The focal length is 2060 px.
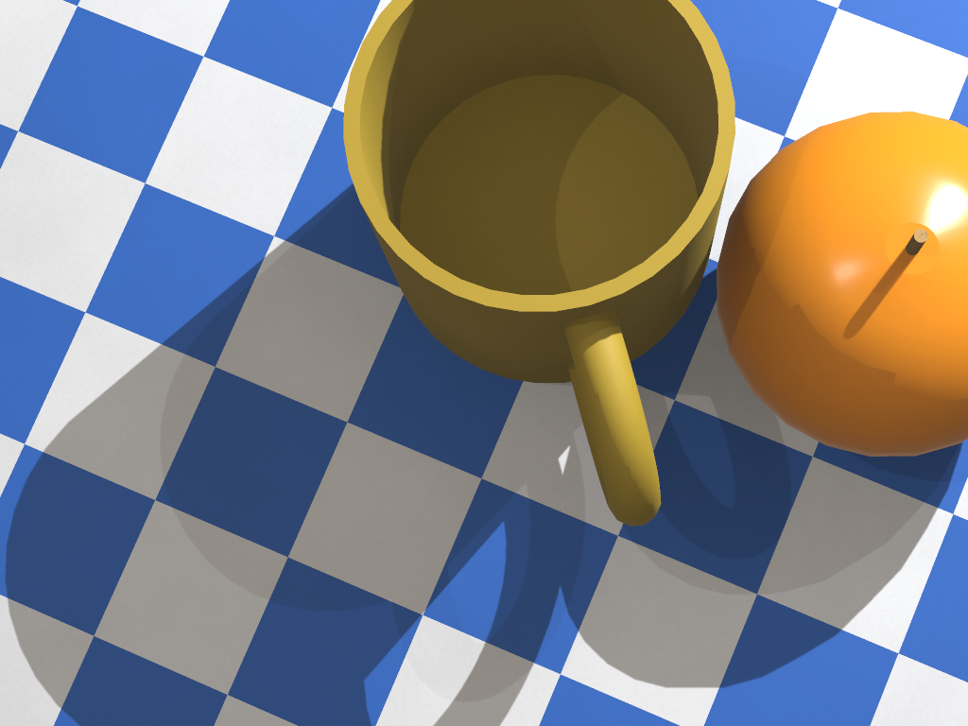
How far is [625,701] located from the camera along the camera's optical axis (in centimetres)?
42.7

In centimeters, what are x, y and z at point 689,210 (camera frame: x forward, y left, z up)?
(44.0, -4.4, 3.3)

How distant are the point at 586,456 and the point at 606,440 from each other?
0.217 feet

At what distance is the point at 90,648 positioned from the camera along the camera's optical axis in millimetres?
435

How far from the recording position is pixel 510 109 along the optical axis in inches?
17.55

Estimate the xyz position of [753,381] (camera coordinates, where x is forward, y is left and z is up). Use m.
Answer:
(0.401, -0.053, -0.004)

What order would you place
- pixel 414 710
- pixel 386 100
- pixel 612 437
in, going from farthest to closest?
pixel 414 710
pixel 386 100
pixel 612 437

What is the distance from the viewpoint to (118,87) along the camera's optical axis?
45.6cm

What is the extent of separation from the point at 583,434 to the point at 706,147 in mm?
71

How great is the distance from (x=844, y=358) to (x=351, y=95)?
0.337 feet

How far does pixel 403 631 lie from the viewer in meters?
0.432

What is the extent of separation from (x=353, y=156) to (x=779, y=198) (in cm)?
8.2

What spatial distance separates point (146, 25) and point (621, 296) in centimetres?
15.1

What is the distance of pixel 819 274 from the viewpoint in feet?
1.246

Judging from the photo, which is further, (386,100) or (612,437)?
(386,100)

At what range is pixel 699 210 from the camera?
0.364m

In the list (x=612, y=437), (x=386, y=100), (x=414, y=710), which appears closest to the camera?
(x=612, y=437)

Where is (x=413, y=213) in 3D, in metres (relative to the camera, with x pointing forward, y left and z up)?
(0.443, 0.015, 0.032)

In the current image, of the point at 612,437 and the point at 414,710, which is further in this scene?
the point at 414,710

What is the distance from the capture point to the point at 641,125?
0.444 m

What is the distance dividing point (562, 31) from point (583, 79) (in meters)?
0.029

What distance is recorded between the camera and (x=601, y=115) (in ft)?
1.458
